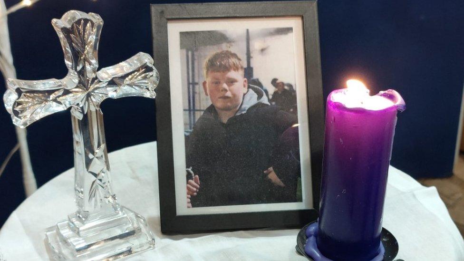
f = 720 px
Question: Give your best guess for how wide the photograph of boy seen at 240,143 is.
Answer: 10.2cm

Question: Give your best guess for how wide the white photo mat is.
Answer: 12.1cm

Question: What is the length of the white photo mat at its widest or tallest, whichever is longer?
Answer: 17.4cm

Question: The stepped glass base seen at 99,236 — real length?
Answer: 9.1cm

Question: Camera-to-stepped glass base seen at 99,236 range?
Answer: 62.5cm

